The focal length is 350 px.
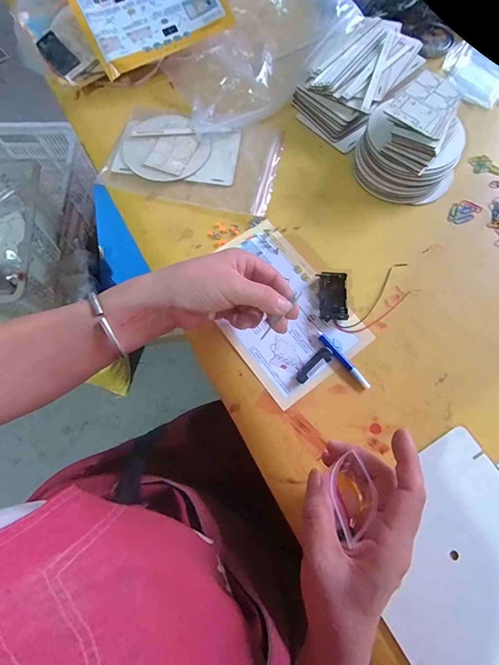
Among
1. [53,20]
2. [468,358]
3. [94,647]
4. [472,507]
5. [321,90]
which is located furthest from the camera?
[53,20]

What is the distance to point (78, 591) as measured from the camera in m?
0.20

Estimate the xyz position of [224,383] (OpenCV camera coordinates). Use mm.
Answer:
(-29, 58, 398)

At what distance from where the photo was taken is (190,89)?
1.707ft

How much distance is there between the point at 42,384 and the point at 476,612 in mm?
445

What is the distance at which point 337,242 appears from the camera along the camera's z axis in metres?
0.45

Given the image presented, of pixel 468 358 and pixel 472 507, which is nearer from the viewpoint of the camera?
pixel 472 507

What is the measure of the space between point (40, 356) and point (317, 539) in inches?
10.62

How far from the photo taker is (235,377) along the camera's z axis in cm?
39.6

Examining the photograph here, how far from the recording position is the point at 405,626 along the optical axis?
32.7 centimetres

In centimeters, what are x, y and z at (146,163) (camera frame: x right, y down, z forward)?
(-14.3, -23.2, 48.1)

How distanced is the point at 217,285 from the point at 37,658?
0.26 meters

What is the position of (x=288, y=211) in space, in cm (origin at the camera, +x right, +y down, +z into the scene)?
(5.2, -16.1, 46.3)

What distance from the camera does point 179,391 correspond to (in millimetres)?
1166

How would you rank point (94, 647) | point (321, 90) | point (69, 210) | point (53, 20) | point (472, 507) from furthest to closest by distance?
point (69, 210), point (53, 20), point (321, 90), point (472, 507), point (94, 647)

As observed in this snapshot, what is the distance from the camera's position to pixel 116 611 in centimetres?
20.1

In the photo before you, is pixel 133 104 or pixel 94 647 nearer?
pixel 94 647

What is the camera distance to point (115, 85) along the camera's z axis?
1.779 feet

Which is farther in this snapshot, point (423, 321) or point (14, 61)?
point (14, 61)

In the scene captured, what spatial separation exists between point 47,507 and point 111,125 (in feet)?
1.86

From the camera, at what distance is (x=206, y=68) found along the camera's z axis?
50.5cm

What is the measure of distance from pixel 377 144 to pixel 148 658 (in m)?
0.54

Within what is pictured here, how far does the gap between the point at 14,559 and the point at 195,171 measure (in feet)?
1.50
